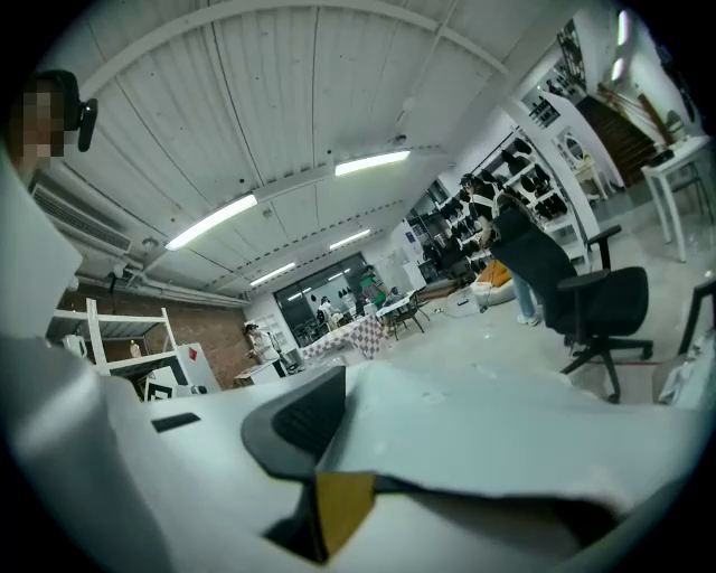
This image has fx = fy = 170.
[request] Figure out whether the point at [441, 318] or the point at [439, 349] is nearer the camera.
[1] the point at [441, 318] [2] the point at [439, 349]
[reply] 2
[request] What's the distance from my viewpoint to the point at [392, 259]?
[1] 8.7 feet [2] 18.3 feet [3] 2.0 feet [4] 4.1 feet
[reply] 2
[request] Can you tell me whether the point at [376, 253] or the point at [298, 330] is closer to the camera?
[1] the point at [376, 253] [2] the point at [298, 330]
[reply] 2
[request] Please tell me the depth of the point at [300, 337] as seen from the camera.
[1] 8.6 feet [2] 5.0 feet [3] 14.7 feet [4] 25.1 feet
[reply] 3
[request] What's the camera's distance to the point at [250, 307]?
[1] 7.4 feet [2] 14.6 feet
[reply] 2
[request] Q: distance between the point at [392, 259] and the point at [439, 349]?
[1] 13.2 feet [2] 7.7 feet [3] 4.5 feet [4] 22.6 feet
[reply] 1
